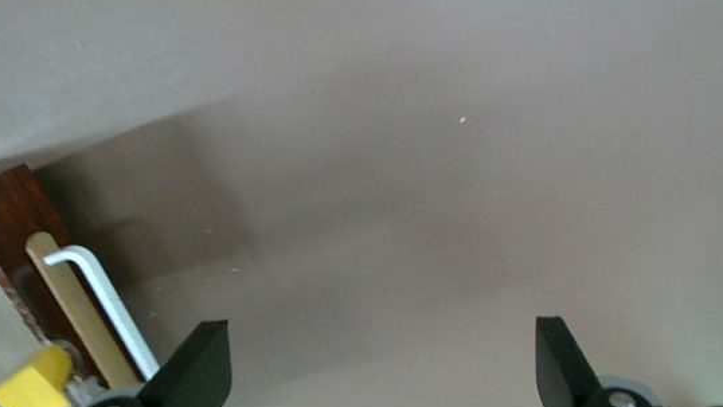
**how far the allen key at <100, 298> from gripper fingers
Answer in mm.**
435

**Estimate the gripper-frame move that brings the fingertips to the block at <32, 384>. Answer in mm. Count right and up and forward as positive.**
-317, -182, 262

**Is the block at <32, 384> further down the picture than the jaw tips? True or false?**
True

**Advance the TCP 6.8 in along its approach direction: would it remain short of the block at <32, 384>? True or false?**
True

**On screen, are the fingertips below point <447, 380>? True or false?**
False

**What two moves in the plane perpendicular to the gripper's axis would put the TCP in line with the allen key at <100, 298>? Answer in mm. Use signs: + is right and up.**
-283, -125

